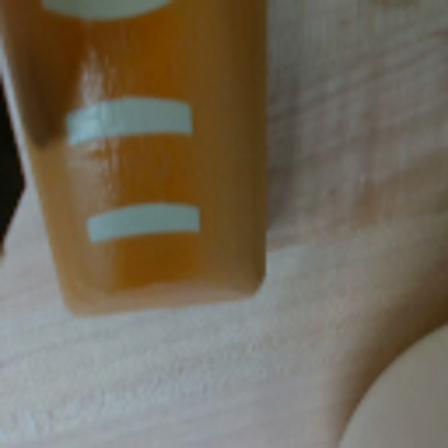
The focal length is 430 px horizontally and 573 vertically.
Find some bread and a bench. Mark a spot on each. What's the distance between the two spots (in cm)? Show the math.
Bread: pixel (148, 148), depth ≈ 7.5 cm
Bench: pixel (334, 194), depth ≈ 10.8 cm
Gap across the image ≈ 4.1 cm
Depth gap = 10.8 - 7.5 = 3.3 cm
Distance = sqrt(gap across the image^2 + depth gap^2) = sqrt(4.1^2 + 3.3^2) = 5.3 cm
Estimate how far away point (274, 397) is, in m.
0.135
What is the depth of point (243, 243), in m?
0.087
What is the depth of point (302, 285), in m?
0.119
